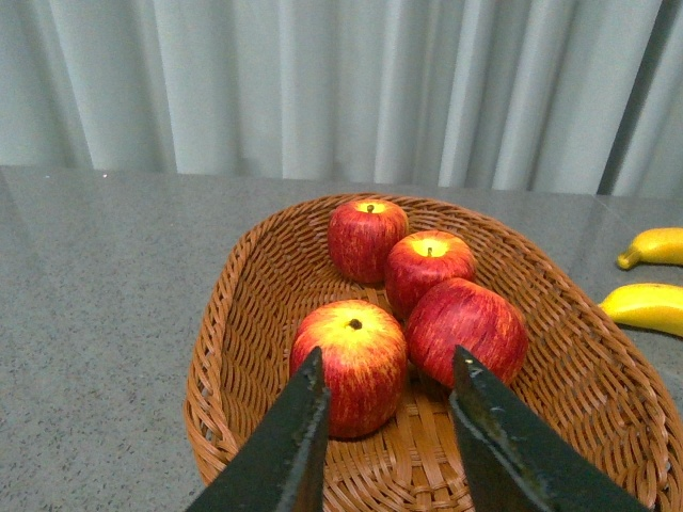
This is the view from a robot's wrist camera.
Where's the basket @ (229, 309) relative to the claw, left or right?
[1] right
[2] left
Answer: 2
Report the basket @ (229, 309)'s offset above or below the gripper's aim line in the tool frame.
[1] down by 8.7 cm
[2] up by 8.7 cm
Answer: 1
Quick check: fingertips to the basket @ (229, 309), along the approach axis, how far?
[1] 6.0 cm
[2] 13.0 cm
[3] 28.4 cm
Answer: 2
